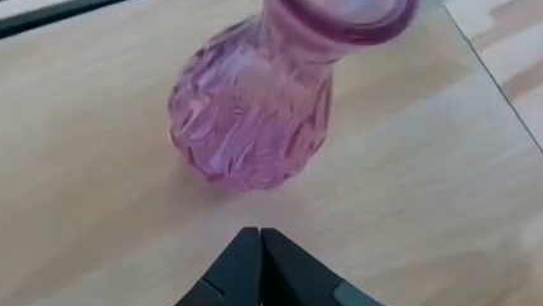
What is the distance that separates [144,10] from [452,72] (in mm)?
176

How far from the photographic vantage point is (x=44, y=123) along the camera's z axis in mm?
165

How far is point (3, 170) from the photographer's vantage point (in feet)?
0.50

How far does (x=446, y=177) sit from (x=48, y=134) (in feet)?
0.65

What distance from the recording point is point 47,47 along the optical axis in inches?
6.91

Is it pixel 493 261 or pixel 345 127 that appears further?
pixel 493 261

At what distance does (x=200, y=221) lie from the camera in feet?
0.57

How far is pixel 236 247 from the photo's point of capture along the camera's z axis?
0.09 metres

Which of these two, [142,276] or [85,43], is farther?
[85,43]

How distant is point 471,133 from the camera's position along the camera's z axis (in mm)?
241

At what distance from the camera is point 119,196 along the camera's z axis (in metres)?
0.17

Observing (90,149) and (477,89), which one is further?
(477,89)

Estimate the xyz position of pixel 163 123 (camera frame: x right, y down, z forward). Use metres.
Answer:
(-0.049, -0.013, 0.183)

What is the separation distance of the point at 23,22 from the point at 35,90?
5.9 centimetres

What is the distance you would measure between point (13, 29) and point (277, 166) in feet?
0.52

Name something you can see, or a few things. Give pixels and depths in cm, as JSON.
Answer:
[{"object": "pink vase", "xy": [254, 115], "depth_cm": 13.4}]

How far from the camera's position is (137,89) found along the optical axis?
184mm

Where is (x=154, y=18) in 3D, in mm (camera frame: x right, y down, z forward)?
(-57, -66, 198)
